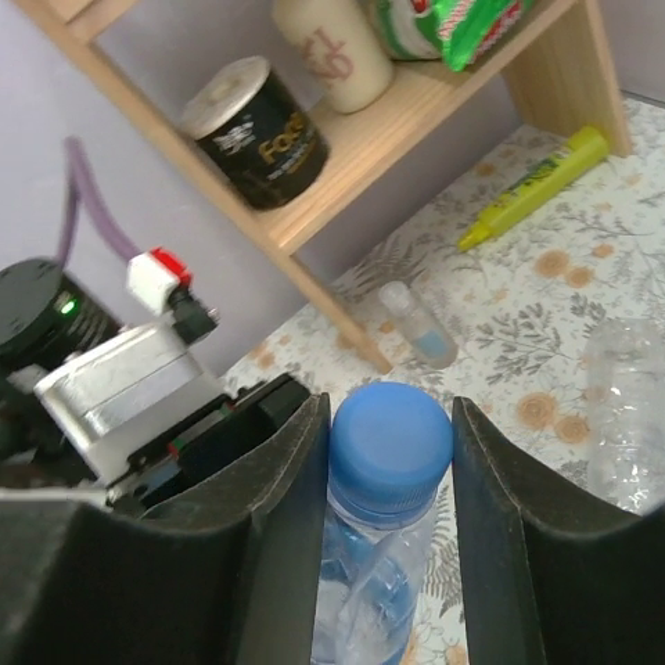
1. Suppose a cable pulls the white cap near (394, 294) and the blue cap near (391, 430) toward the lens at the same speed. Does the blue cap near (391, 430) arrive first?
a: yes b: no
a
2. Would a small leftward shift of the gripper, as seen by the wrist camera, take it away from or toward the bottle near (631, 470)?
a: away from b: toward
a
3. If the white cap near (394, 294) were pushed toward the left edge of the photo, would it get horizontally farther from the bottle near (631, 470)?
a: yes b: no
a
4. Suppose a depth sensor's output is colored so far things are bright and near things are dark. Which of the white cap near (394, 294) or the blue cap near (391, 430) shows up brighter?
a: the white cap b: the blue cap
a
